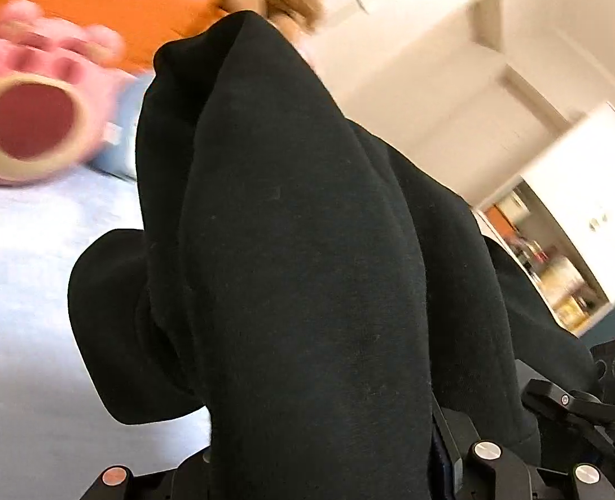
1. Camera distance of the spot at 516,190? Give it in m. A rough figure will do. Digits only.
1.80
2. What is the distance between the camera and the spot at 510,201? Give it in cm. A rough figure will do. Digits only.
179
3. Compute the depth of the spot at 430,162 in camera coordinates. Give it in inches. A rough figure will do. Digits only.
98
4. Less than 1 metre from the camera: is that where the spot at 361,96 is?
no
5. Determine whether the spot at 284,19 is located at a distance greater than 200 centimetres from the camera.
no
